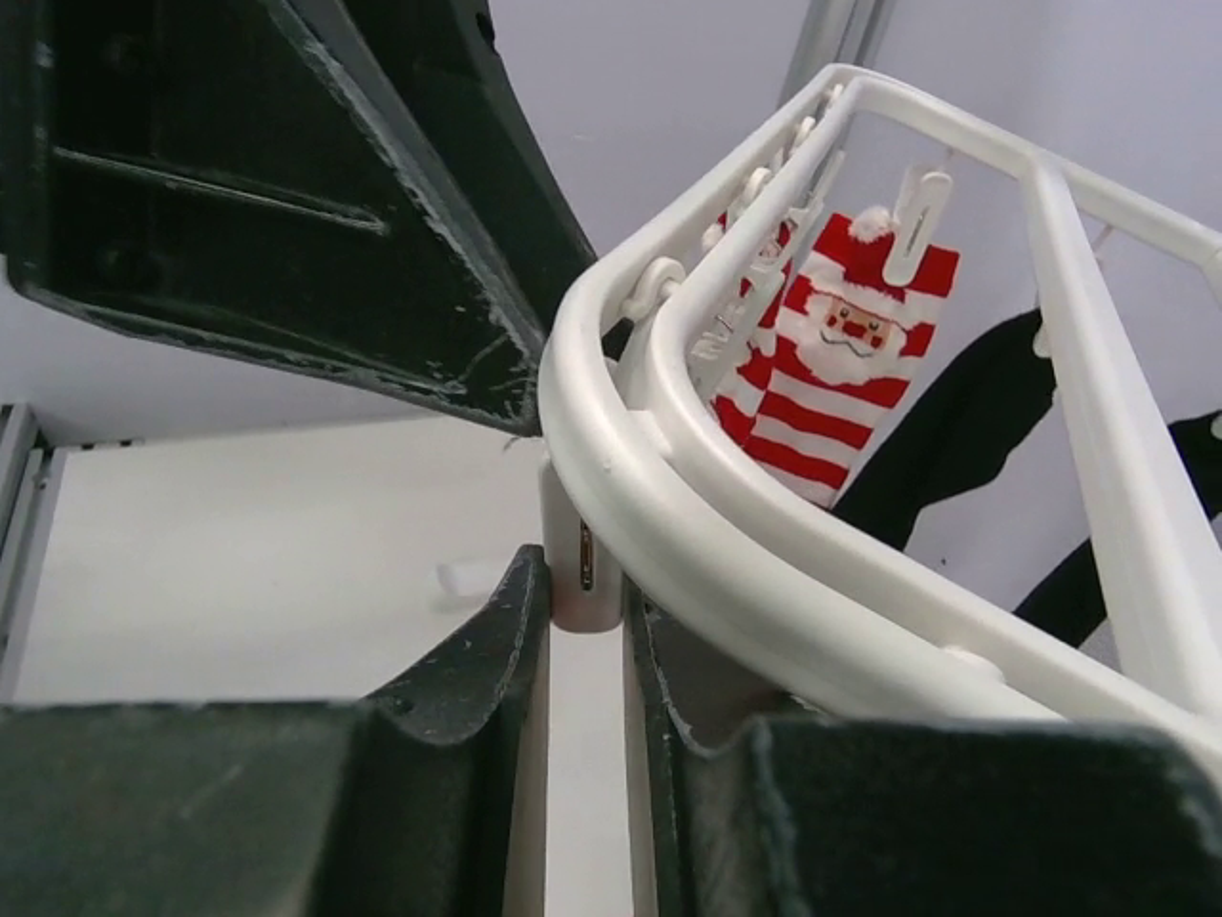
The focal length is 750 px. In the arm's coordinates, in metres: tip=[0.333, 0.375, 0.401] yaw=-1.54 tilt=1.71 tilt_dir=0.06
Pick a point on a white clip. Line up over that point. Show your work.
White clip: at (663, 276)
Where the gripper would land: (592, 566)
Error right in the image: about 0.001 m
Error up in the image: about 0.015 m
Image right, in the arm's axes = (cos(yaw), sin(yaw)) = (cos(-1.54), sin(-1.54)) = (0.031, -1.000)
Image up, in the arm's axes = (-sin(yaw), cos(yaw)) = (1.000, 0.031)
Move = error right * image right + error up * image up = 0.001 * (0.031, -1.000) + 0.015 * (1.000, 0.031) = (0.015, -0.001) m
New position = tip + move = (0.333, 0.375) + (0.015, -0.001) = (0.348, 0.374) m
Length of the move = sqrt(0.015^2 + (-0.001)^2) = 0.015 m
Already lined up (within 0.02 m)? 0.015 < 0.02, so yes
